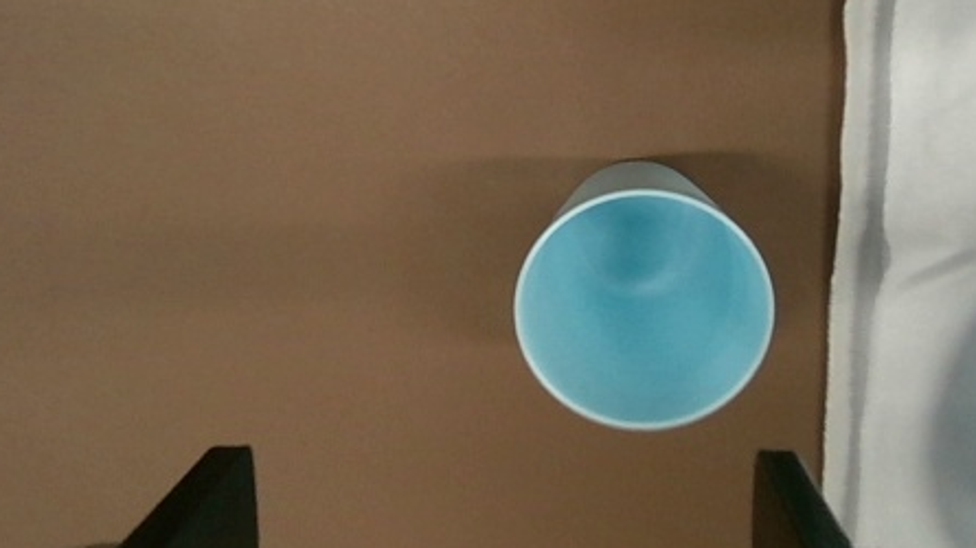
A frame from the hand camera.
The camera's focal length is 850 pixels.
**gripper has to go left to reach the cup? Answer yes or no.**
No.

**Is the cup beyond where the jaws end up after a 7.7 cm advance along their pointing direction? Answer yes or no.**
Yes.

